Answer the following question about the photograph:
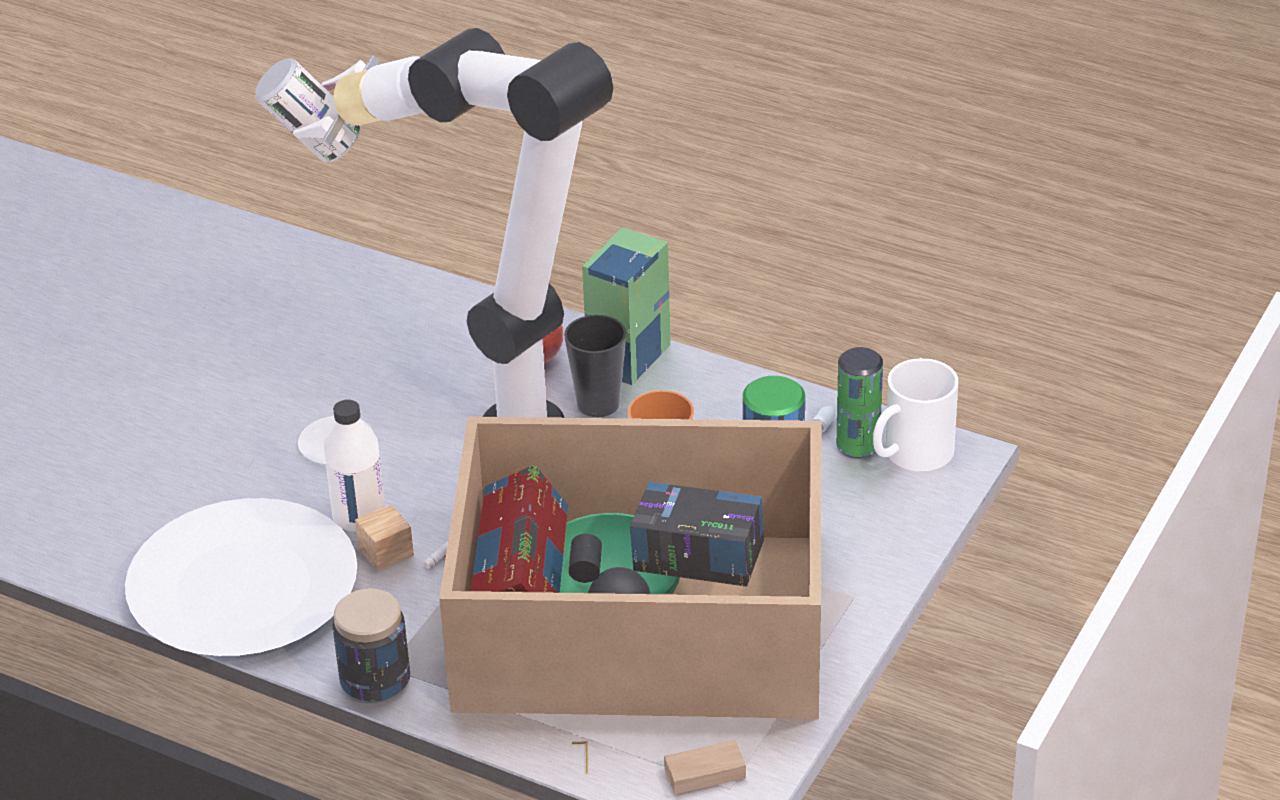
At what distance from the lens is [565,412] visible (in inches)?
134.36

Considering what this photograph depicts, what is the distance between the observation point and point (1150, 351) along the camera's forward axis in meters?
4.71

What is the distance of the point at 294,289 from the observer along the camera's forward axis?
3623mm

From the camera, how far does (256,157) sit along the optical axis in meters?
5.24

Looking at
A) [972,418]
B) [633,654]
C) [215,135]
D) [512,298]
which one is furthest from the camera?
[215,135]

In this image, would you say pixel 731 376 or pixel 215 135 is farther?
pixel 215 135

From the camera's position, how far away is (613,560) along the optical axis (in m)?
3.18

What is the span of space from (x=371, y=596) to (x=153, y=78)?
2.68 metres

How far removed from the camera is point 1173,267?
4893 millimetres

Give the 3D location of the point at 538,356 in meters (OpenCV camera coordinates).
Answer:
(-0.120, -0.051, 3.267)

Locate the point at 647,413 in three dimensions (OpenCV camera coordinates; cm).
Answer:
(0.9, 1.6, 331.0)

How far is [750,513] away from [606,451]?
9.13 inches

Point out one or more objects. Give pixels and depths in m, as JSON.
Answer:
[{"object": "bottle", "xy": [352, 468], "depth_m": 3.169}, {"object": "jar", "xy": [371, 645], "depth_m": 2.977}]

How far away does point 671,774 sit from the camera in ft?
9.56

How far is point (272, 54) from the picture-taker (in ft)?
18.10

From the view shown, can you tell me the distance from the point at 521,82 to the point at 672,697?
26.70 inches

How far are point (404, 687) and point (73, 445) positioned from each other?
2.013 feet

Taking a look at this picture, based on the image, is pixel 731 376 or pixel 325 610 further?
pixel 731 376
